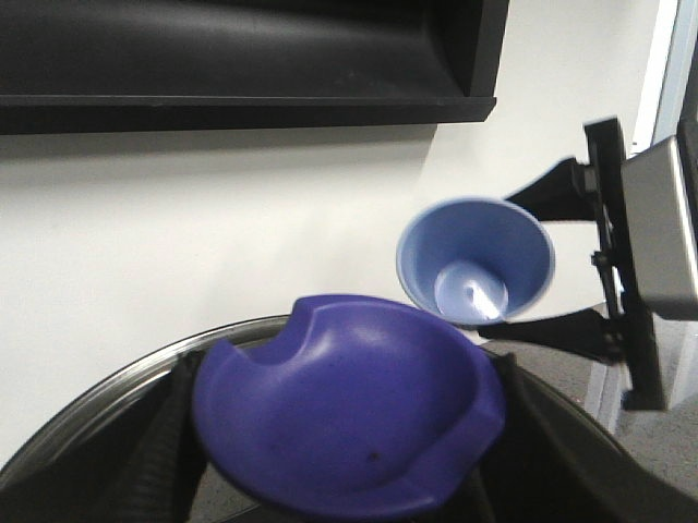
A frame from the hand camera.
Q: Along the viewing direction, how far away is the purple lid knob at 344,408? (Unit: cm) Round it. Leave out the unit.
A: 10
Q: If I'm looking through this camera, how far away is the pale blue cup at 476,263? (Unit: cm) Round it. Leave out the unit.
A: 35
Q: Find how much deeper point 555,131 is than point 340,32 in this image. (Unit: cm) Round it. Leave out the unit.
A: 22
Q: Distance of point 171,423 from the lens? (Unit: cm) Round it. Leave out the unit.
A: 8
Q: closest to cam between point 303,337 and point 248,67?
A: point 303,337
